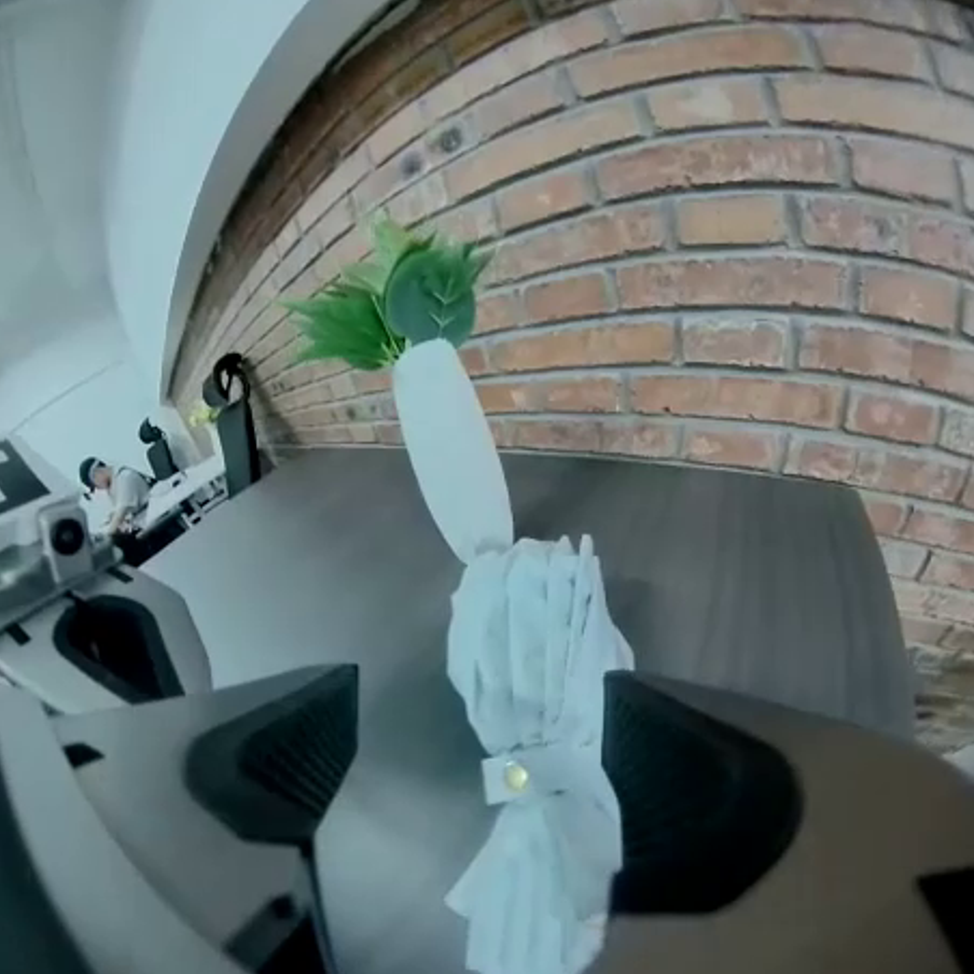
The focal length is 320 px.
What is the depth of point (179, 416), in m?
2.67
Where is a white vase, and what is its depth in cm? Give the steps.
Location: (447, 438)
Endpoints: (411, 464), (491, 437)
Size in pixels = sqrt((491 - 411)^2 + (464 - 437)^2) = 84 px
Physical size ≈ 7.2 cm
Depth = focal length * physical size / size in pixels = 320 * 7.2 / 84 = 27.4 cm
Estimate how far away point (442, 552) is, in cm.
36.0
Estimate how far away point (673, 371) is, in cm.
31.1
